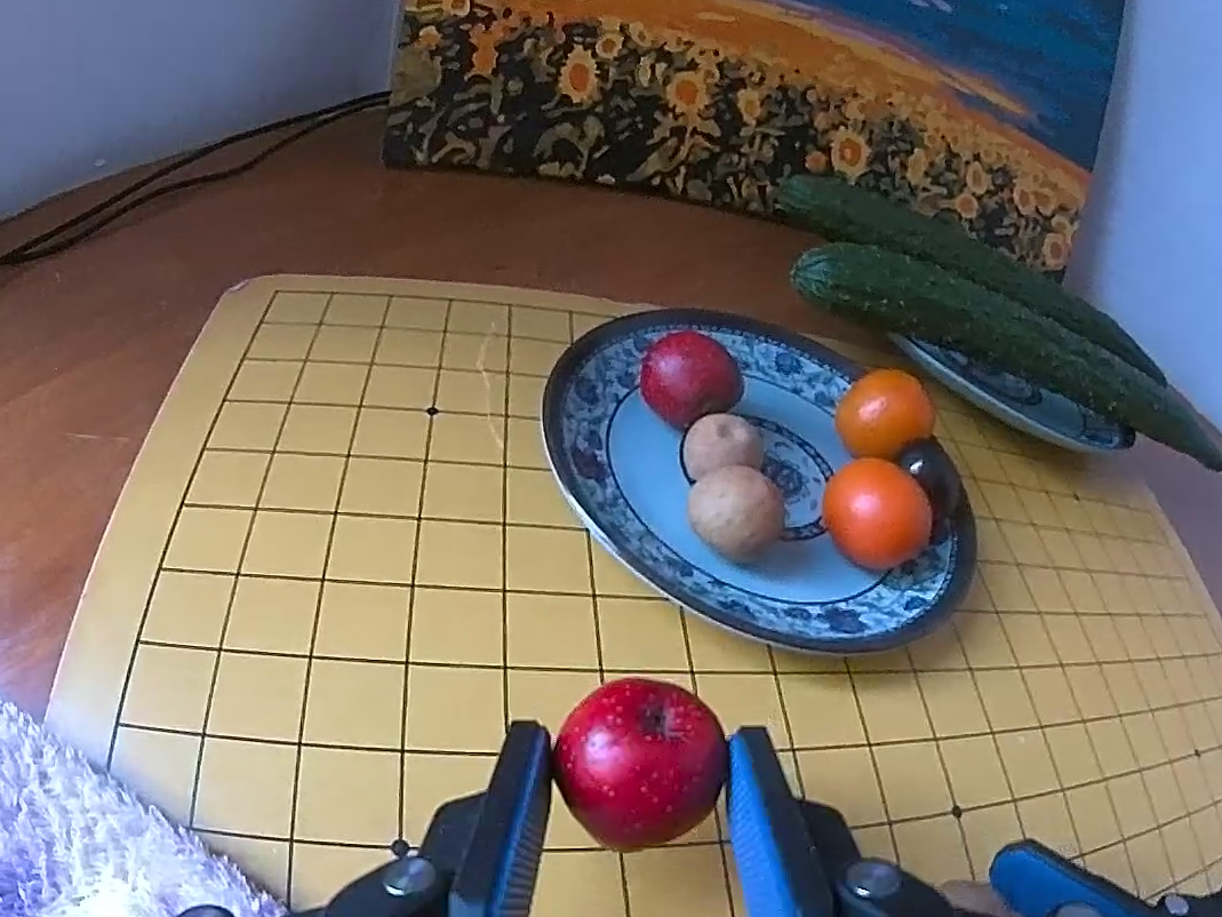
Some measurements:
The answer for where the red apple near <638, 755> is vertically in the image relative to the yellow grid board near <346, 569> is down.
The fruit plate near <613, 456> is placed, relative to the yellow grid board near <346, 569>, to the right in this shot.
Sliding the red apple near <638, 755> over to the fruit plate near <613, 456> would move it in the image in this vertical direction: up.
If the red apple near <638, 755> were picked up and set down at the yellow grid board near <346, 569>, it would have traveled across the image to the left.
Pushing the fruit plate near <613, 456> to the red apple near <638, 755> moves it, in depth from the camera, closer
